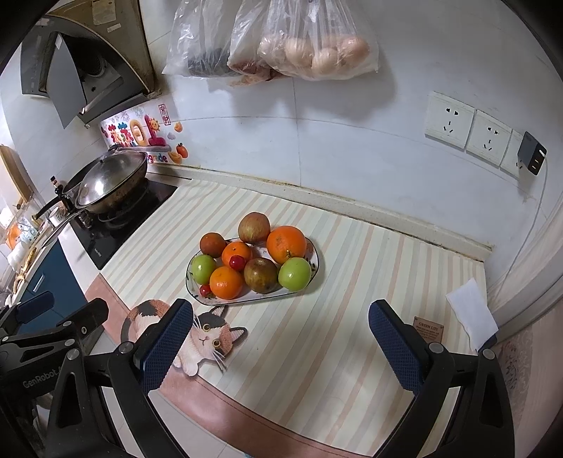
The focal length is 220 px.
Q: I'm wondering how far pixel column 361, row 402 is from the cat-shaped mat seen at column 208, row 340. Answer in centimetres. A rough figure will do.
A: 30 cm
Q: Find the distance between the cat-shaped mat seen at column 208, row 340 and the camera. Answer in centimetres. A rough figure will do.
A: 36 cm
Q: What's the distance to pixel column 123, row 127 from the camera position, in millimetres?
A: 720 mm
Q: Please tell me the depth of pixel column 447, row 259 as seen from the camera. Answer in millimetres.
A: 412 mm
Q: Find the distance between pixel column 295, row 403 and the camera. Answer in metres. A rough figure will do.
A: 0.28 m
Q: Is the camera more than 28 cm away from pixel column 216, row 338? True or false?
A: True
